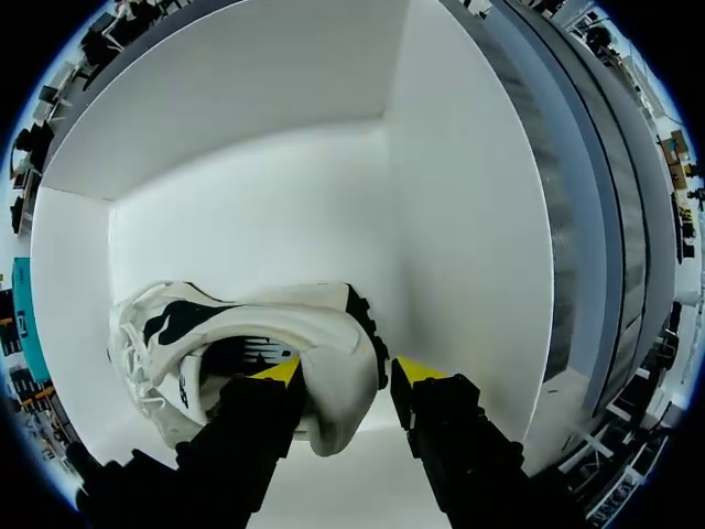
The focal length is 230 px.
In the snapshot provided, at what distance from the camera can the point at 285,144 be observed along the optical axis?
18.2cm

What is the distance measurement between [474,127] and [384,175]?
0.401 ft

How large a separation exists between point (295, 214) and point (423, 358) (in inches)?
6.10

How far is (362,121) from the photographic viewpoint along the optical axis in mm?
180

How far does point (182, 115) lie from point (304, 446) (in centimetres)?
31.6

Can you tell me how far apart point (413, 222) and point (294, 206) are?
0.096m

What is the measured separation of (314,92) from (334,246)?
0.125 m

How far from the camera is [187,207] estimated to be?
0.183 metres

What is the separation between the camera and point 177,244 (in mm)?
184

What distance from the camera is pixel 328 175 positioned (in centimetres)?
18.3

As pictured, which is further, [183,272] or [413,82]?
[183,272]

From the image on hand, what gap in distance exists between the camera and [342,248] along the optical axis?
0.184m

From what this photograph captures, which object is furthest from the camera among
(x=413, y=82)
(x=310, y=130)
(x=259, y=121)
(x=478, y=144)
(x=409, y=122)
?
(x=310, y=130)

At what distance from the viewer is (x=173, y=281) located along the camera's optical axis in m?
0.184

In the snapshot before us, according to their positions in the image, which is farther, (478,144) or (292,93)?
(292,93)

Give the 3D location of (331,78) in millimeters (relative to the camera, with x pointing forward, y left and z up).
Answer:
(122, 13, 134)

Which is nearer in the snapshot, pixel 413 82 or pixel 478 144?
pixel 478 144

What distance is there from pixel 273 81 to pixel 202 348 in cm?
17.3

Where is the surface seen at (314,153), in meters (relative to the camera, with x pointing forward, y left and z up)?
(0.182, 0.031, 0.101)

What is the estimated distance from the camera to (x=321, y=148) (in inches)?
7.16

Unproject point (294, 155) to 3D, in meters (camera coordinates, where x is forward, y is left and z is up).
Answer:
(0.182, 0.049, 0.100)

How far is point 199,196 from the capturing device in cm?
18.3

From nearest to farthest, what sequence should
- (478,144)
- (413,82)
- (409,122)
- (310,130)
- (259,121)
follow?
(478,144)
(413,82)
(409,122)
(259,121)
(310,130)
